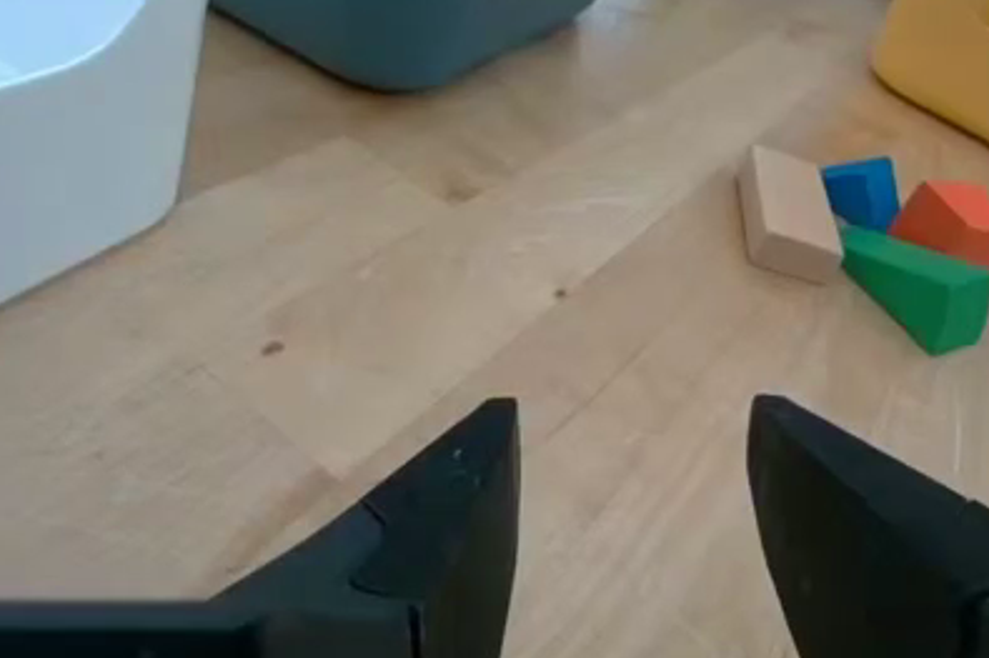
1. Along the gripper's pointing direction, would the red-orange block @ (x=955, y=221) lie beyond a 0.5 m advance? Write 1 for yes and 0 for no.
0
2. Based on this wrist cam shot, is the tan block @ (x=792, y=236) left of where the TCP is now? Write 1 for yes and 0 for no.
0
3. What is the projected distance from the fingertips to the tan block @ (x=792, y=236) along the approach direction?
Counting only the direction the gripper points, the tan block @ (x=792, y=236) is ahead of the jaw tips by 0.168 m.
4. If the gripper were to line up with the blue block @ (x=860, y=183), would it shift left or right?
For alignment with the blue block @ (x=860, y=183), the direction of travel is right.
